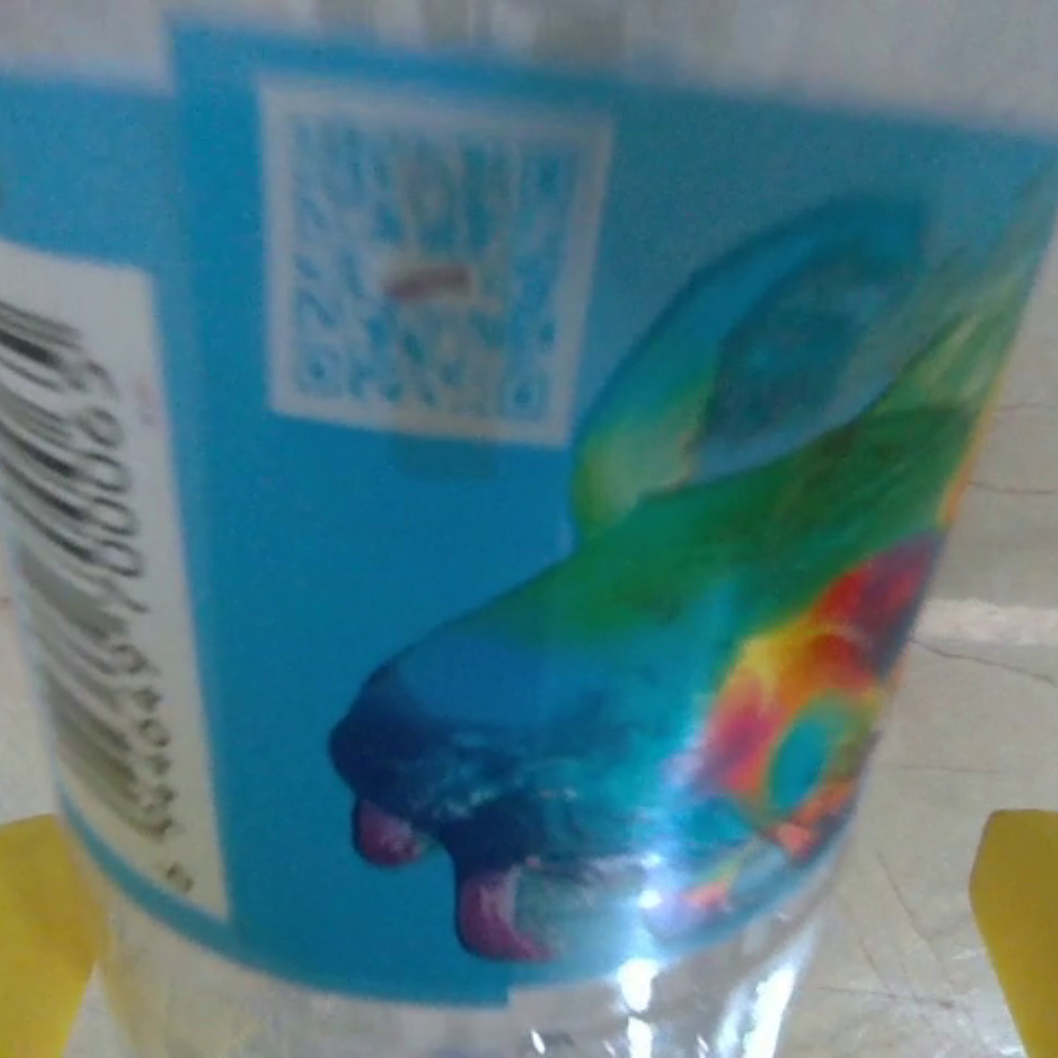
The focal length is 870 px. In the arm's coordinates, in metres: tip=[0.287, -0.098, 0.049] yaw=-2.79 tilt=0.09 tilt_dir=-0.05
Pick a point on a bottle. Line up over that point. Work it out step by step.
Bottle: at (483, 384)
Going straight down, the gripper lands at: (556, 680)
Error right in the image ≈ -0.007 m
Error up in the image ≈ 0.048 m
Image right, in the arm's axes = (cos(yaw), sin(yaw)) = (cos(-2.79), sin(-2.79)) = (-0.939, -0.344)
Image up, in the arm's axes = (-sin(yaw), cos(yaw)) = (0.344, -0.939)
Move = error right × image right + error up × image up = -0.007 × (-0.939, -0.344) + 0.048 × (0.344, -0.939) = (0.023, -0.043) m
Target = tip + move = (0.287, -0.098) + (0.023, -0.043) = (0.310, -0.141) m
Distance to move = √(0.023² + (-0.043)²) = 0.049 m
Lined up before the move (within 0.02 m)? 0.049 ≥ 0.02, so no
